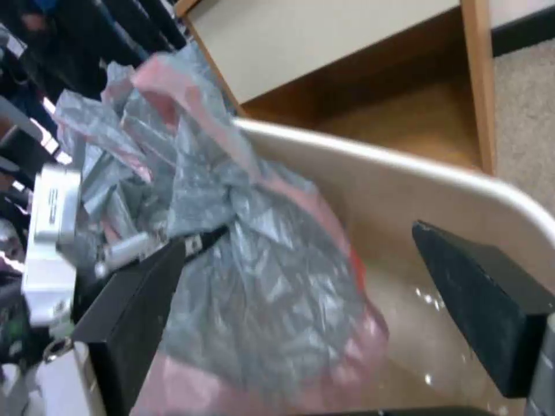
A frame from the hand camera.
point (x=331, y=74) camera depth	0.788 meters
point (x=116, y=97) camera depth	1.061 meters
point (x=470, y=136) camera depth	0.486 meters
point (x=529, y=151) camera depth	0.495 meters
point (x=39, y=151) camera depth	1.851 meters
